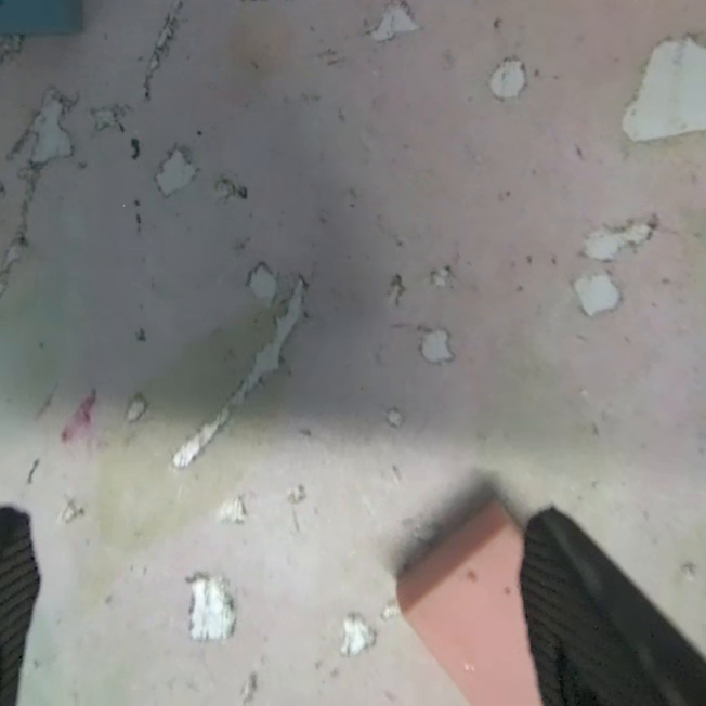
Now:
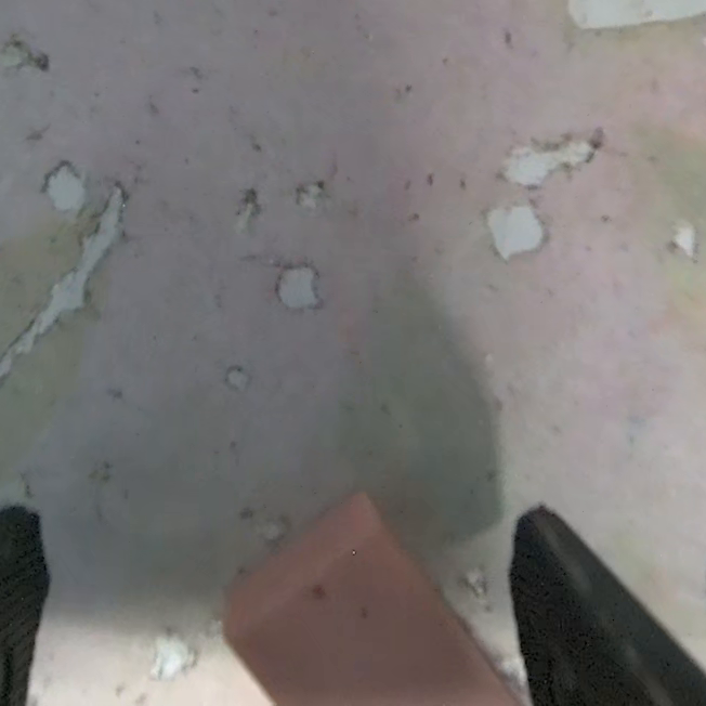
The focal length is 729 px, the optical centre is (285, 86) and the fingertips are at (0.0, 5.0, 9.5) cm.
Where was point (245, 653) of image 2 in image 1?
[417, 629]
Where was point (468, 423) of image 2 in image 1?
[572, 444]
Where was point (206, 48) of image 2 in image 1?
[358, 174]
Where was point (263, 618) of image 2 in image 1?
[430, 598]
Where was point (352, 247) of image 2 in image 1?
[474, 313]
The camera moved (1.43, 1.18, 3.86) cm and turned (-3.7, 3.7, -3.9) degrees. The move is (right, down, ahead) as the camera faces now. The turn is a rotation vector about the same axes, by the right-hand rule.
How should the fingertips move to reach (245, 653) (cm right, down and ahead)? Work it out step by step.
Match in image 1: (417, 629)
Lens distortion: small, but non-square pixels can throw off triangulation
Estimated depth: about 9.5 cm
Right of the camera: about -0.5 cm
Down from the camera: about 6.9 cm
From the fingertips = (right, down, depth) - fingertips = (-0.5, 6.9, 9.5) - (0.0, 5.0, 9.5) = (-0.5, 1.9, 0.0) cm
Is that point where the fingertips would close? maybe
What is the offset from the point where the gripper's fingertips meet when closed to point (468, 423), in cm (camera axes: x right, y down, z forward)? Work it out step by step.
Match in image 1: (572, 444)
Lens distortion: small, but non-square pixels can throw off triangulation
Estimated depth: about 10.1 cm
Right of the camera: about 2.5 cm
Down from the camera: about 4.4 cm
From the fingertips = (right, down, depth) - fingertips = (2.5, 4.4, 10.1) - (0.0, 5.0, 9.5) = (2.5, -0.6, 0.6) cm
Is that point where the fingertips would close? maybe
